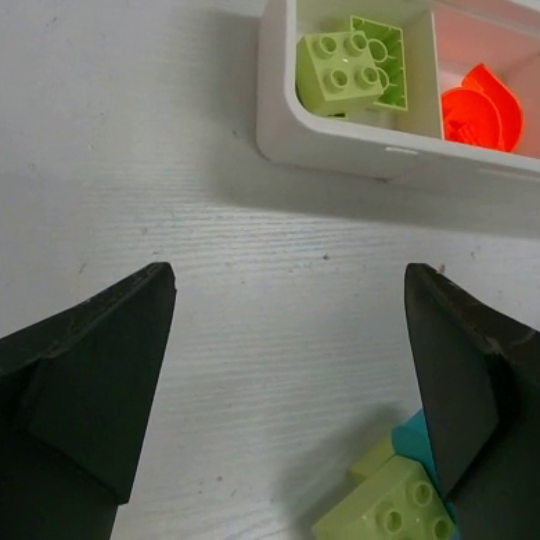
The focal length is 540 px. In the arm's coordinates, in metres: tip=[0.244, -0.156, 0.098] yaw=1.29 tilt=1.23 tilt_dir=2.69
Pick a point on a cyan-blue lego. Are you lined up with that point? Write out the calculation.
Cyan-blue lego: pixel (411, 442)
Where the gripper would land if it went straight down: (209, 315)
Gap right in the picture ≈ 0.076 m
Gap up in the picture ≈ -0.052 m
Picture right, in the arm's axes = (cos(yaw), sin(yaw)) = (cos(1.29), sin(1.29)) = (0.277, 0.961)
Picture up, in the arm's axes = (-sin(yaw), cos(yaw)) = (-0.961, 0.277)
Move = gap right × picture right + gap up × picture up = 0.076 × (0.277, 0.961) + (-0.052) × (-0.961, 0.277) = (0.071, 0.059) m
Target = tip + move = (0.244, -0.156) + (0.071, 0.059) = (0.315, -0.097) m
Distance to move = √(0.071² + 0.059²) = 0.092 m
Lined up (within 0.02 m)? 0.092 ≥ 0.02, so no
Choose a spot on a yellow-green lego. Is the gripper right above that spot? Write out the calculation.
Yellow-green lego: pixel (337, 75)
Where the gripper would land if it went straight down: (209, 315)
Gap right in the picture ≈ 0.037 m
Gap up in the picture ≈ 0.096 m
Picture right, in the arm's axes = (cos(yaw), sin(yaw)) = (cos(1.29), sin(1.29)) = (0.277, 0.961)
Picture up, in the arm's axes = (-sin(yaw), cos(yaw)) = (-0.961, 0.277)
Move = gap right × picture right + gap up × picture up = 0.037 × (0.277, 0.961) + 0.096 × (-0.961, 0.277) = (-0.082, 0.062) m
Target = tip + move = (0.244, -0.156) + (-0.082, 0.062) = (0.162, -0.094) m
Distance to move = √((-0.082)² + 0.062²) = 0.103 m
Lined up (within 0.02 m)? 0.103 ≥ 0.02, so no
